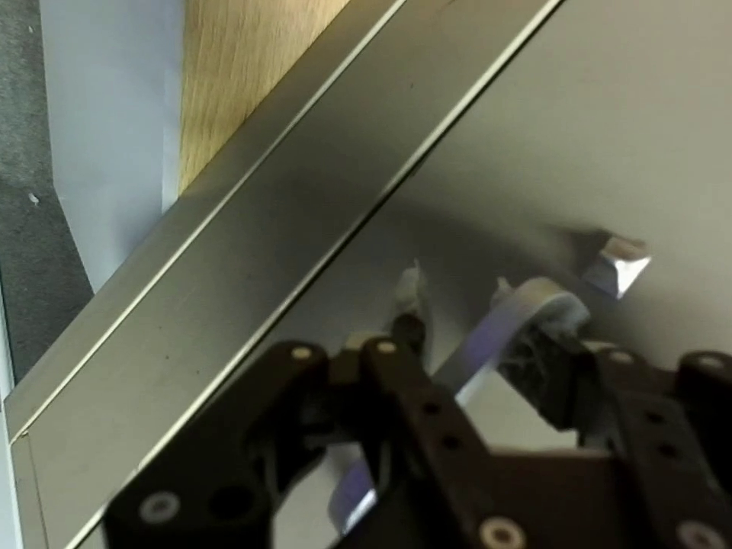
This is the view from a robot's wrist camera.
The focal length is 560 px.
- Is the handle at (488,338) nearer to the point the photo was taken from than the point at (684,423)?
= no
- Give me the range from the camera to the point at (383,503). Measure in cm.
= 8.5
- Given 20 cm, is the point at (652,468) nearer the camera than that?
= yes
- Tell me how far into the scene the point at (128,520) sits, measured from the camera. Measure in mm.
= 75
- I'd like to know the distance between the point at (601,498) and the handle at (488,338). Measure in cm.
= 6.0
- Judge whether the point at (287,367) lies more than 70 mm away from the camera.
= yes
